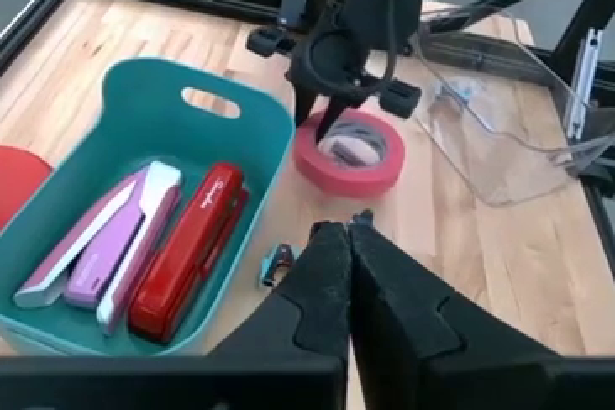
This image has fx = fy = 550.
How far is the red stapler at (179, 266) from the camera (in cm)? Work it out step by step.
Physical size ≈ 16.6 cm
Edge pixels: (141, 334), (237, 168)
Size in the image = √((237 − 141)² + (334 − 168)²) = 192 px
Depth = focal length × physical size ÷ size in the image = 550 × 16.6 ÷ 192 = 47.6 cm
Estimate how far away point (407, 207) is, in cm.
60.4
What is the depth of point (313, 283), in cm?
7.8
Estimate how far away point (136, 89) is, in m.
0.523
